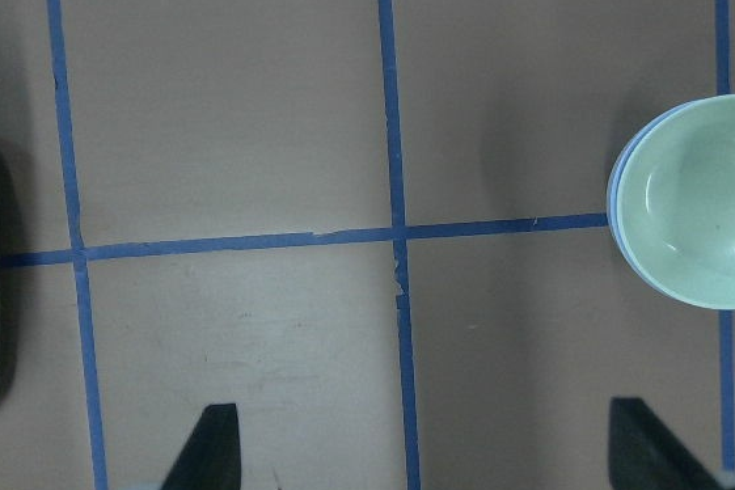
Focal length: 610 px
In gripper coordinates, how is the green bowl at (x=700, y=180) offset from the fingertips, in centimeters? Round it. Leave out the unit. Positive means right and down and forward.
+22, -4, +28
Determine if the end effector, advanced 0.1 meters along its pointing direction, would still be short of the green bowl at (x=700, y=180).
Yes.
